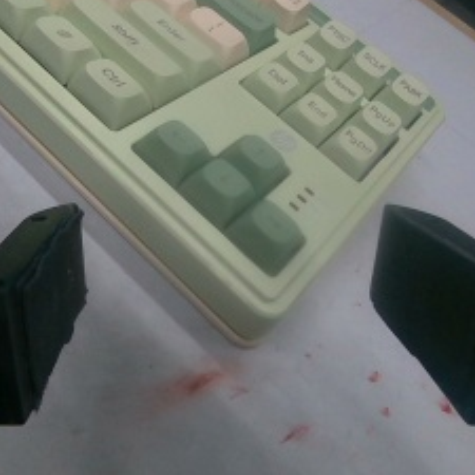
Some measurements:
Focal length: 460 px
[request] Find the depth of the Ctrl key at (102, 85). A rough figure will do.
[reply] Maybe 14 centimetres.
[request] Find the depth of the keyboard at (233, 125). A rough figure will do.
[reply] Maybe 16 centimetres.
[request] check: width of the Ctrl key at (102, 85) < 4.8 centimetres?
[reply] Yes
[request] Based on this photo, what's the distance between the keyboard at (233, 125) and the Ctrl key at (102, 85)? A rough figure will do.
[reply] Straight line: 5 centimetres.
